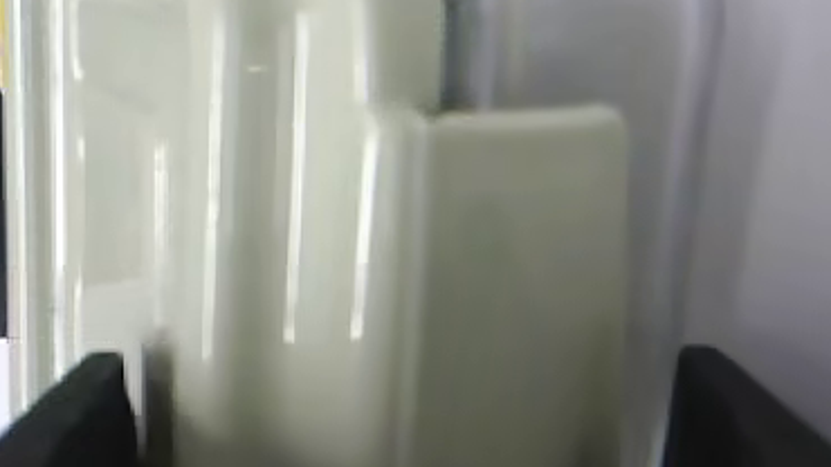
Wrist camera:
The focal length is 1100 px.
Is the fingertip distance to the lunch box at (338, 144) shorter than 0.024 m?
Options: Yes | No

No

